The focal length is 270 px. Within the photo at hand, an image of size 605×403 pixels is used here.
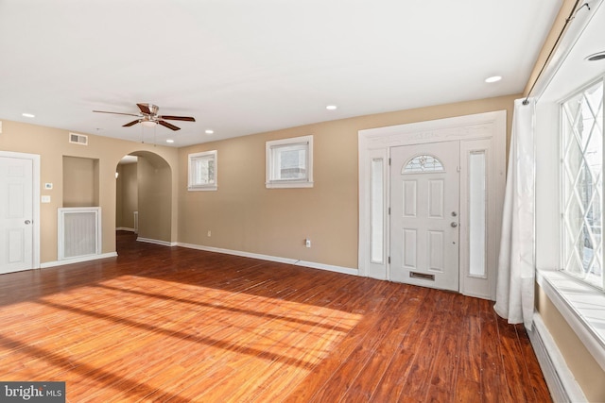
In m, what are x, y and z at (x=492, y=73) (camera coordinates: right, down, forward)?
(2.04, -1.38, 2.92)

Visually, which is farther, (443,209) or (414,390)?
(443,209)

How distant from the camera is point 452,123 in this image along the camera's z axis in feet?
12.5

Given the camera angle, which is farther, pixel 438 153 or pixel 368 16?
pixel 438 153

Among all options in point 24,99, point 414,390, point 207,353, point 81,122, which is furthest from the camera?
point 81,122

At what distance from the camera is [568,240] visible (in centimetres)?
244

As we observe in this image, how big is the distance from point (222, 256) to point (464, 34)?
5.65 metres

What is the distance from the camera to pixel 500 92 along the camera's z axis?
3.42m

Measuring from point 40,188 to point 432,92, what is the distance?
6867mm

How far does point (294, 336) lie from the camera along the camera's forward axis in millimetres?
2572

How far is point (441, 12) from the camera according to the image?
2.00 metres

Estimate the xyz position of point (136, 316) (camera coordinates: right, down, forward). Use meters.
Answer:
(-1.82, 1.27, 2.98)

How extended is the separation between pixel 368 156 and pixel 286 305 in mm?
2648

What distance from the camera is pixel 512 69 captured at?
9.30 ft

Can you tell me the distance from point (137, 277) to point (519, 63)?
19.1ft

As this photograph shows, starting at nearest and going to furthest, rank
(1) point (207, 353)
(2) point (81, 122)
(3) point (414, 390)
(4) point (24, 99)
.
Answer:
(3) point (414, 390) → (1) point (207, 353) → (4) point (24, 99) → (2) point (81, 122)

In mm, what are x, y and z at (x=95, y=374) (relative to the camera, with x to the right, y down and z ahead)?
(-1518, 1266, 1988)

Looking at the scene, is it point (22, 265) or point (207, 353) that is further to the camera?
point (22, 265)

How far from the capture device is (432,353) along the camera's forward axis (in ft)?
7.52

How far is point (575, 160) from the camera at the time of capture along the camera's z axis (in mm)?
2322

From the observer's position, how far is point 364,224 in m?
4.48

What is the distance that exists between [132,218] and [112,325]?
8443mm

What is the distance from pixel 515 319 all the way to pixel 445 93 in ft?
8.90
